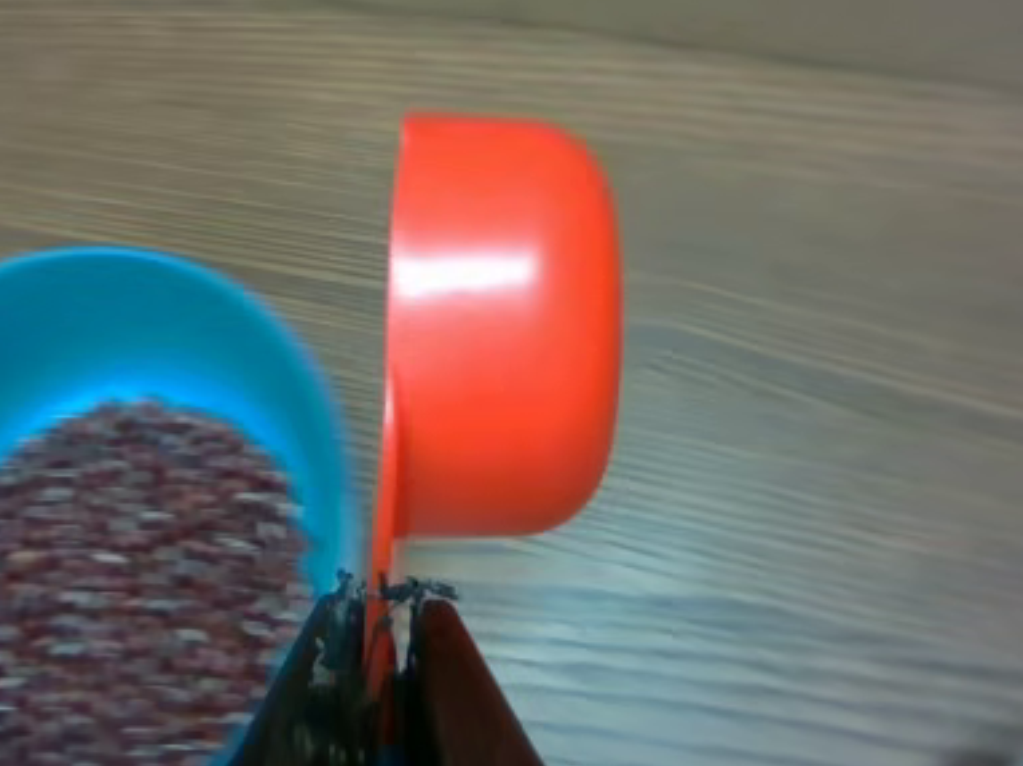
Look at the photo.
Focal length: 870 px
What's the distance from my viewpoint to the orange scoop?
0.102 meters
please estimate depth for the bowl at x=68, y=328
0.281 meters
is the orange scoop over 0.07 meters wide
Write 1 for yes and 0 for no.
0
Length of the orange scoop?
0.055 meters
